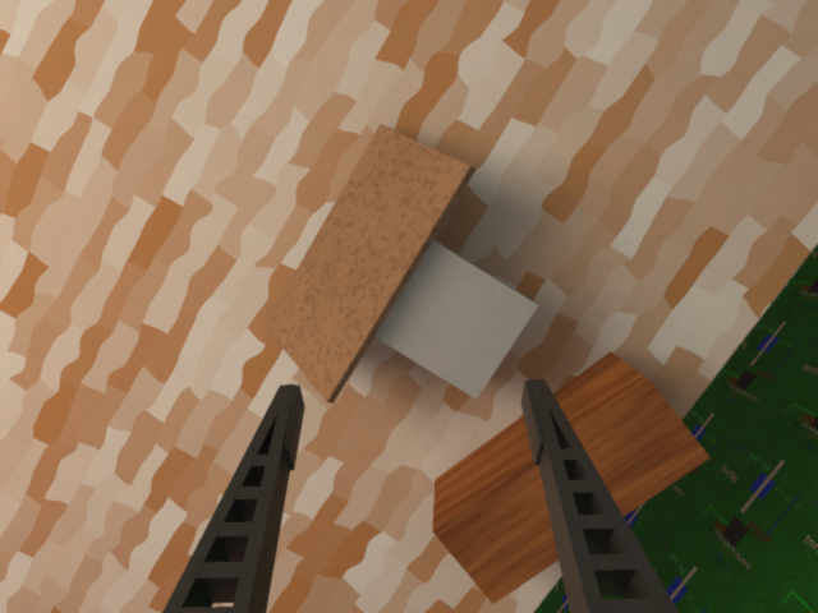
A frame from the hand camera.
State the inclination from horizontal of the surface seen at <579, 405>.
90 degrees
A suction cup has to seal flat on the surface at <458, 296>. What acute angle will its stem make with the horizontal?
90 degrees
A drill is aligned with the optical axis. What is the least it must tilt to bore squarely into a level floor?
9 degrees
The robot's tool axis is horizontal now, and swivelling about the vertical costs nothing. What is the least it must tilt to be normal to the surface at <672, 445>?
90 degrees
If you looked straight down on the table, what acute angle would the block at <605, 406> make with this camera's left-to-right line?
39 degrees
